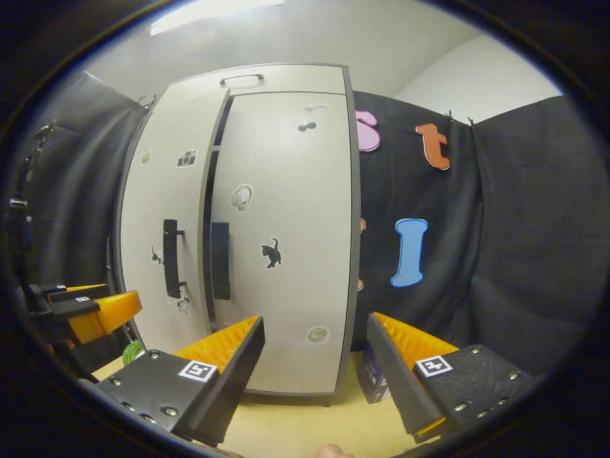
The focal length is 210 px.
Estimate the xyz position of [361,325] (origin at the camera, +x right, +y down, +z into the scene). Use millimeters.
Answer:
(222, 436, 705)

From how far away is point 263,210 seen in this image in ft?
1.084

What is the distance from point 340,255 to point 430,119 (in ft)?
3.061

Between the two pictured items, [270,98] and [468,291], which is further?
[468,291]

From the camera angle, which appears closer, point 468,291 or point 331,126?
point 331,126

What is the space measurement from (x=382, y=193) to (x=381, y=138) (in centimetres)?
26.1

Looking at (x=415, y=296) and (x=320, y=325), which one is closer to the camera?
(x=320, y=325)

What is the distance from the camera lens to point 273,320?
1.066 ft

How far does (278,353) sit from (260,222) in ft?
0.938

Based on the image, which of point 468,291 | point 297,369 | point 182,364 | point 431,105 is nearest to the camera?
point 182,364

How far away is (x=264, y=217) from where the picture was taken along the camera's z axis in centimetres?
33.0

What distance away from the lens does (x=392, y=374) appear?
2.92 inches

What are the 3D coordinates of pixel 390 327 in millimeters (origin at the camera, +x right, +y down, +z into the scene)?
(57, 75, 113)

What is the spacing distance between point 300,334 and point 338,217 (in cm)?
25.1

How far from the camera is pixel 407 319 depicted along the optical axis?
2.292 feet

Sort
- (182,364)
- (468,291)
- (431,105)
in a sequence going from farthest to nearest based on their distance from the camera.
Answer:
(431,105) > (468,291) > (182,364)

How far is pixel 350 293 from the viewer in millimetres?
330

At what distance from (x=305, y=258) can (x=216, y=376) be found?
271 millimetres

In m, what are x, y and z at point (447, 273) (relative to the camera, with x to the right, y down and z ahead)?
(0.583, 0.204, 0.670)

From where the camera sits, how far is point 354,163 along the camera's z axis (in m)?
0.340

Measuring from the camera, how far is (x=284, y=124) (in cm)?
34.1

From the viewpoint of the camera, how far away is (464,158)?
670 mm

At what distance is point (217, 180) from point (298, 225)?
175mm
